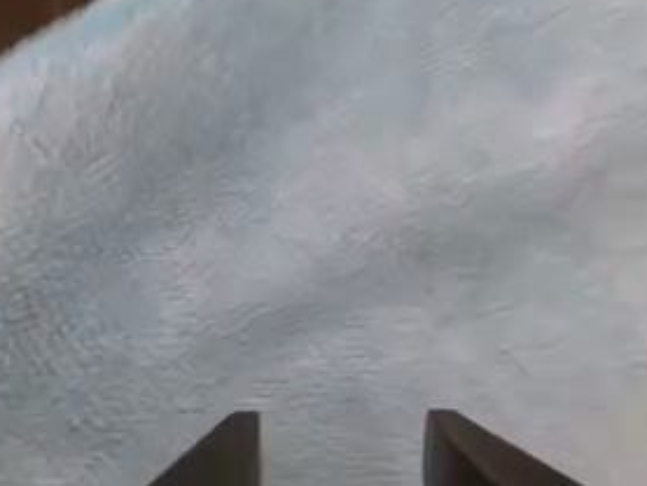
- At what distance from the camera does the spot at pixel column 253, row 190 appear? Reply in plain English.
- The camera sees the spot at pixel column 253, row 190 at a depth of 12.9 cm.
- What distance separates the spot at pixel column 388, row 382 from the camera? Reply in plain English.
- The spot at pixel column 388, row 382 is at a depth of 13.0 cm.
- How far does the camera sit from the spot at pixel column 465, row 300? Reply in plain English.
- The spot at pixel column 465, row 300 appears at a camera distance of 13.7 cm.
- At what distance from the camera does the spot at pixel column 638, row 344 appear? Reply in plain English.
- In this image, the depth of the spot at pixel column 638, row 344 is roughly 14.3 cm.
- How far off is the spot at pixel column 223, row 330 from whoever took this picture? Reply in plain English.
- The camera depth at the spot at pixel column 223, row 330 is 12.3 cm.
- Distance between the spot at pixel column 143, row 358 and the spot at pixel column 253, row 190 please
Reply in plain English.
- Straight-line distance, the spot at pixel column 143, row 358 to the spot at pixel column 253, row 190: 3.4 cm.
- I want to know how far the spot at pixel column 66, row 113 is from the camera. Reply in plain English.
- The depth of the spot at pixel column 66, row 113 is 11.8 cm.
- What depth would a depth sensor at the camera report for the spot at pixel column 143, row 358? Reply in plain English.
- In this image, the depth of the spot at pixel column 143, row 358 is roughly 11.8 cm.
